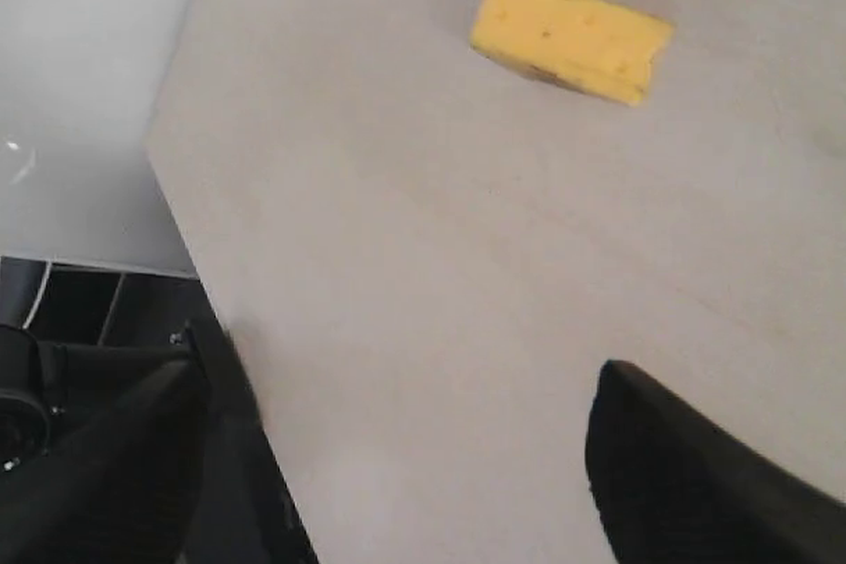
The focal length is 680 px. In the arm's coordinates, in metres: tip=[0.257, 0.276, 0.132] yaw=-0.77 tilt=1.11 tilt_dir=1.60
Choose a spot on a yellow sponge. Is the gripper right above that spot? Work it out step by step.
Yellow sponge: at (571, 36)
Where the gripper would land: (800, 435)
Gap right in the picture ≈ -0.047 m
Gap up in the picture ≈ 0.147 m
Picture right, in the arm's axes = (cos(yaw), sin(yaw)) = (cos(-0.77), sin(-0.77)) = (0.718, -0.696)
Picture up, in the arm's axes = (-sin(yaw), cos(yaw)) = (0.696, 0.718)
Move = gap right · picture right + gap up · picture up = -0.047 · (0.718, -0.696) + 0.147 · (0.696, 0.718) = (0.069, 0.138) m
Target = tip + move = (0.257, 0.276) + (0.069, 0.138) = (0.326, 0.414) m
Distance to move = √(0.069² + 0.138²) = 0.154 m
Lined up (within 0.02 m)? 0.154 ≥ 0.02, so no
